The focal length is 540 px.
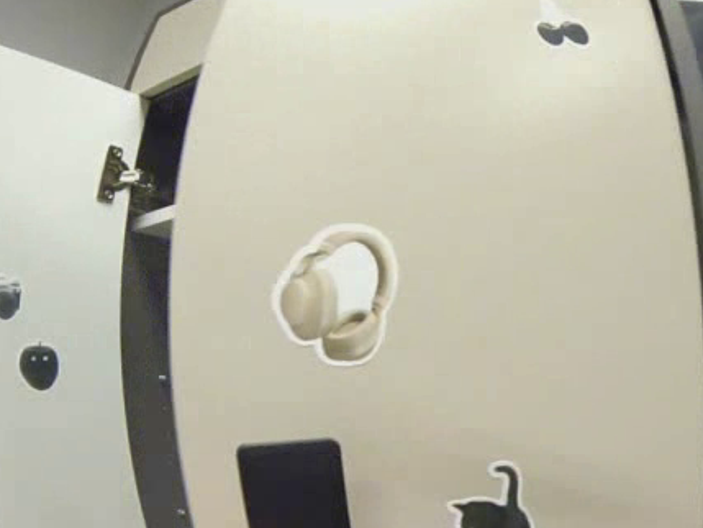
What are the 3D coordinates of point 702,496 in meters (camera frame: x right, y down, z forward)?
(0.175, 0.134, 0.198)

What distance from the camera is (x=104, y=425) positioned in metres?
0.43

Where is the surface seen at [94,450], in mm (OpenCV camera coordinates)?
(-252, 171, 411)

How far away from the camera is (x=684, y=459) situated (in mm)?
203

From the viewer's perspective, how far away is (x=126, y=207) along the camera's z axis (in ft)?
1.65

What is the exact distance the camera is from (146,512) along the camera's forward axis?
17.38 inches

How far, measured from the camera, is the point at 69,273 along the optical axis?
17.02 inches

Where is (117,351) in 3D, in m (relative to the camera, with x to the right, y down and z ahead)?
(-0.235, 0.082, 0.467)

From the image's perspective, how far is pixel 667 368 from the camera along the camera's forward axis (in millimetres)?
215

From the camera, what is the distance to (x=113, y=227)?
1.598 ft

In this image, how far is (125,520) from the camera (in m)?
0.41

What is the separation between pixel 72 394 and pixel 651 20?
1.809 ft

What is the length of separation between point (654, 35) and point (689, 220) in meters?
0.15

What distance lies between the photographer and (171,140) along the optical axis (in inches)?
22.11

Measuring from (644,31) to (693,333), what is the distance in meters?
0.22
